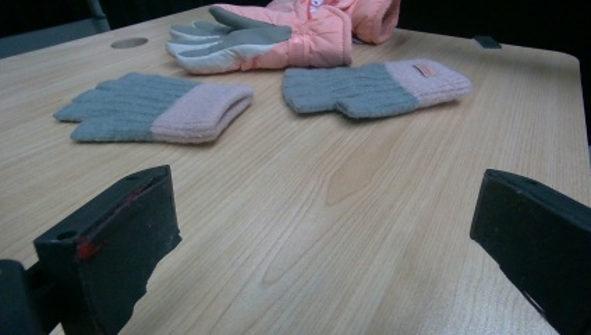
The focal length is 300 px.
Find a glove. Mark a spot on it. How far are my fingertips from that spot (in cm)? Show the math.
Where the fingertips would meet: at (321, 187), depth ≈ 11.4 cm
Glove: at (140, 108), depth ≈ 25.0 cm
Ahead = object depth - fingertip depth = 25.0 - 11.4 = 13.6 cm
Right of the fingertips ≈ -13.9 cm
Down from the fingertips ≈ -5.7 cm
Distance = sqrt(ahead^2 + right^2 + down^2) = sqrt(13.6^2 + (-13.9)^2 + (-5.7)^2) = 20.3 cm
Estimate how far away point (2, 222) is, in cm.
17.0
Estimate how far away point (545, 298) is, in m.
0.068
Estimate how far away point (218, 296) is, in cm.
13.4
